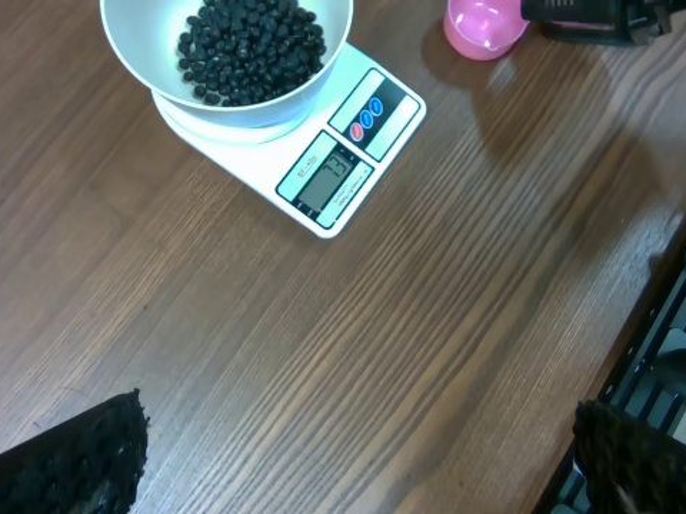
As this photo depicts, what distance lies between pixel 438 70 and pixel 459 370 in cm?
27.1

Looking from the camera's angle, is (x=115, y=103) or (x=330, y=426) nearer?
(x=330, y=426)

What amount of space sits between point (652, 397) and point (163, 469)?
396mm

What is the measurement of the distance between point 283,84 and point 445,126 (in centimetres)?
14.8

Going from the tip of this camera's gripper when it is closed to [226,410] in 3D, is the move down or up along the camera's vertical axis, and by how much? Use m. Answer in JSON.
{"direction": "down", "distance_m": 0.086}

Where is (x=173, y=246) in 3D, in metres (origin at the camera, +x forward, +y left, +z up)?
(0.388, 0.138, 0.009)

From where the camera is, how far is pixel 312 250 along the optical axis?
1.285 ft

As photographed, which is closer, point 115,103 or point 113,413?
point 113,413

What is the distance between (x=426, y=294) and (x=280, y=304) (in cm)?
12.2

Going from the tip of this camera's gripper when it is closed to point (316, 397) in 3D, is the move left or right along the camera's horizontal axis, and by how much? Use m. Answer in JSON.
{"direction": "left", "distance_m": 0.026}

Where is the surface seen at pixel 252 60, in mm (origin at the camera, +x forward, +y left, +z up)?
(368, 71, 154)

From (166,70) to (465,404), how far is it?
1.164 feet

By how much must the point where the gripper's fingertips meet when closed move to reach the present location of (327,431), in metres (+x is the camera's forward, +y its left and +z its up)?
(0.273, 0.017, -0.105)

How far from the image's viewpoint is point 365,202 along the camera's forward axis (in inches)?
15.76

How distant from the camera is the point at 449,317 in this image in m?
0.386

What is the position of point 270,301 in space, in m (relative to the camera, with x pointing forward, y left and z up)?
(0.383, 0.058, -0.037)

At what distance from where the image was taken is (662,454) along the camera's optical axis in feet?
0.228

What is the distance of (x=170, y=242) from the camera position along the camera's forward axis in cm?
38.9

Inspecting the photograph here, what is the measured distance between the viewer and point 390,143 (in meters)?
0.393

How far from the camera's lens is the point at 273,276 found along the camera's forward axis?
38.7 centimetres

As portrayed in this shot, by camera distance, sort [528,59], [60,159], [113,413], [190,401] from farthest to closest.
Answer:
[528,59]
[60,159]
[190,401]
[113,413]

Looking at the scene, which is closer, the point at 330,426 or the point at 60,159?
the point at 330,426

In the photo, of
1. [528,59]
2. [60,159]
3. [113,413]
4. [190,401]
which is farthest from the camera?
[528,59]

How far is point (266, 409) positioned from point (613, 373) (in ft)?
0.961

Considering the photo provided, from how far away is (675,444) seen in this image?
7.0cm

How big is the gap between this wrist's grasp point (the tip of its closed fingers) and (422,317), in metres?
0.298

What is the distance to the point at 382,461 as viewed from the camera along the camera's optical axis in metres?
0.365
